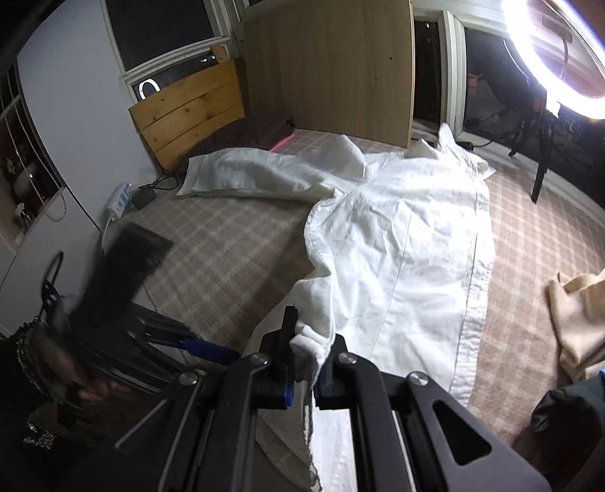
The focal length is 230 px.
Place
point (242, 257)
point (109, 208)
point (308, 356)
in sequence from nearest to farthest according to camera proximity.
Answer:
1. point (308, 356)
2. point (242, 257)
3. point (109, 208)

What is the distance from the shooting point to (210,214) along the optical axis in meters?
0.416

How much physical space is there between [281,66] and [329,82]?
18.0cm

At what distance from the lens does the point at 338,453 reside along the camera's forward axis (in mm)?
129

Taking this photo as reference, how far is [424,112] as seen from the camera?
1.548ft

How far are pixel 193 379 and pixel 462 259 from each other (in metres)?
0.303

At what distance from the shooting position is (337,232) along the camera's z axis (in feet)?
0.953

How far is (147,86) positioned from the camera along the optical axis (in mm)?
450

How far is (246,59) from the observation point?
558mm

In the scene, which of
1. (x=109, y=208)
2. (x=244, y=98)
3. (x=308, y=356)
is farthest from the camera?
(x=244, y=98)

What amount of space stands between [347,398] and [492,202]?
435 millimetres

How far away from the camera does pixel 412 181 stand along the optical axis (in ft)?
1.098

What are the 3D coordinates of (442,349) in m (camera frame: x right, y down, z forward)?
(0.137, 0.094, 0.185)

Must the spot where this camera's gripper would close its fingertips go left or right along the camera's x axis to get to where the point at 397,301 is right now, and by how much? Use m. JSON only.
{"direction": "right", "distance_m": 0.098}

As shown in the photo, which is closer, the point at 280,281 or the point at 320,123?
the point at 280,281

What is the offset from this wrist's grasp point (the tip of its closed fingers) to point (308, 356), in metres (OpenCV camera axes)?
(0.001, 0.005, -0.042)

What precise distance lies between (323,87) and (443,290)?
21.44 inches

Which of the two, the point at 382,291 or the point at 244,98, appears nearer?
the point at 382,291

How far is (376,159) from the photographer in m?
0.378

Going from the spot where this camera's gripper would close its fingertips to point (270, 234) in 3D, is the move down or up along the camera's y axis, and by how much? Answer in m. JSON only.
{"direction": "up", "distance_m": 0.066}

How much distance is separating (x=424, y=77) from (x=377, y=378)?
0.647 meters

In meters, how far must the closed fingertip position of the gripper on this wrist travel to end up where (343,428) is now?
0.105

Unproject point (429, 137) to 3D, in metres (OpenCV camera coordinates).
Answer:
(0.329, -0.302, 0.486)

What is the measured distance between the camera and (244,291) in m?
0.290

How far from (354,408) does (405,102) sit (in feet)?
1.755

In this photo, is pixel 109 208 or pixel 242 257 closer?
pixel 242 257

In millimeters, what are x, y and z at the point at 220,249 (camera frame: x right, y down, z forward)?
(-128, -6, 348)
